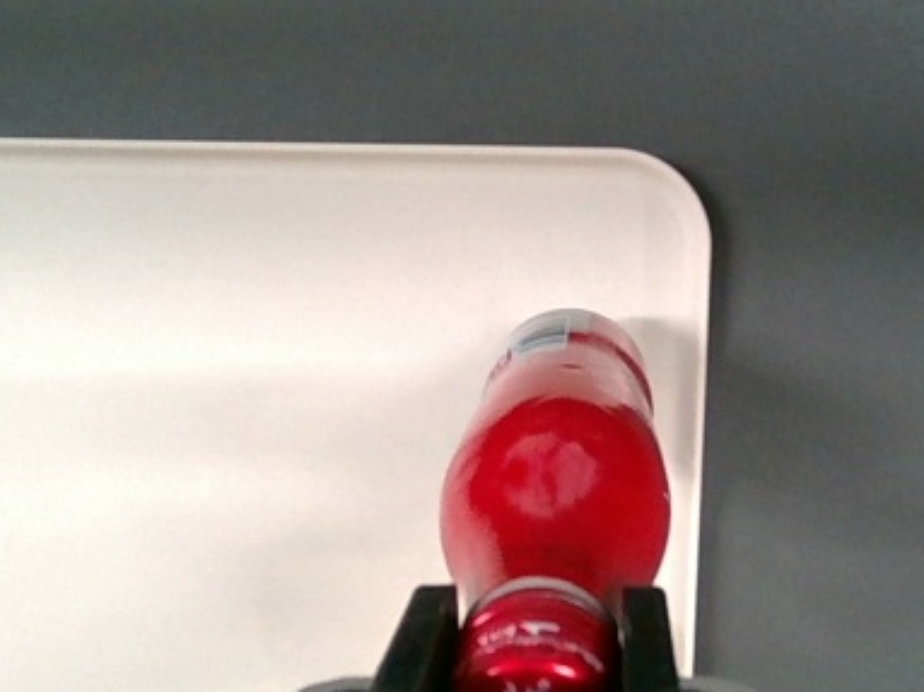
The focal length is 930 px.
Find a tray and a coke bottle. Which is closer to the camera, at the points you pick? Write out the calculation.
Tray: at (143, 396), depth ≈ 36.2 cm
Coke bottle: at (556, 500), depth ≈ 16.5 cm
Comparison: 16.5 < 36.2
Answer: coke bottle
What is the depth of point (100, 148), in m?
0.358
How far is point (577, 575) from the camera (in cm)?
15.3
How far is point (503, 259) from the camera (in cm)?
34.4
